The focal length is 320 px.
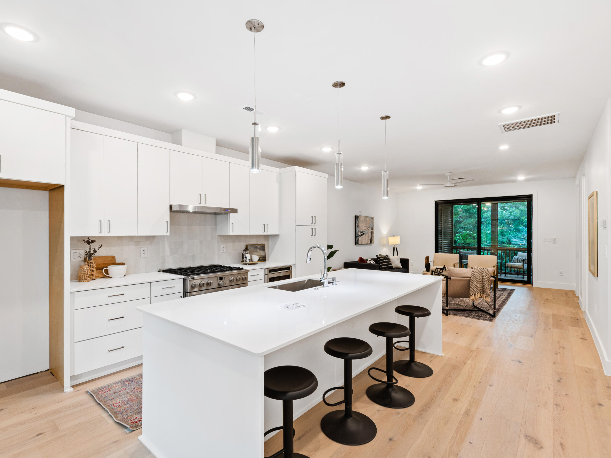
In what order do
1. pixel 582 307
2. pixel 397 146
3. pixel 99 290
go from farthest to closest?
pixel 582 307, pixel 397 146, pixel 99 290

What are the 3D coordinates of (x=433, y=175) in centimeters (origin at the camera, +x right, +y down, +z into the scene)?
(271, -112, 692)

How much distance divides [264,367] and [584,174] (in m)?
5.89

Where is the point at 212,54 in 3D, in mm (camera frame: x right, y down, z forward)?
(-626, -1178, 2151)

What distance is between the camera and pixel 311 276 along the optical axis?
3.33m

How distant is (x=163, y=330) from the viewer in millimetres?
1834

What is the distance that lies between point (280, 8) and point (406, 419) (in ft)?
8.92

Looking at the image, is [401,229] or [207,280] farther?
[401,229]

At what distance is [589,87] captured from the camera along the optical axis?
9.01ft

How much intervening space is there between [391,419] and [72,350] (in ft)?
8.53

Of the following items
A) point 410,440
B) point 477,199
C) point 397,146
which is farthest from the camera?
point 477,199

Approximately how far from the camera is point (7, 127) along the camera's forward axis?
2.30 m

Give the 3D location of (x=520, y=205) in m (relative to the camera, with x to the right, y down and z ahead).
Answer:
(5.26, -0.57, 8.08)

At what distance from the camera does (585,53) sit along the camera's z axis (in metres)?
2.22

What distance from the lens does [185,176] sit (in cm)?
368

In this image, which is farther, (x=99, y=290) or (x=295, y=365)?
(x=99, y=290)

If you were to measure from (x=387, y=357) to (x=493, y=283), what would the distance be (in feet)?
13.1

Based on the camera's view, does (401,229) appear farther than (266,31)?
Yes

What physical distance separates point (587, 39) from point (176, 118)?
336cm

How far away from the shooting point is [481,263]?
7.01 metres

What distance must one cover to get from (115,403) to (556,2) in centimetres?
378

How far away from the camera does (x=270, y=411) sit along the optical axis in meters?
2.05

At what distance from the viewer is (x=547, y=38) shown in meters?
2.02
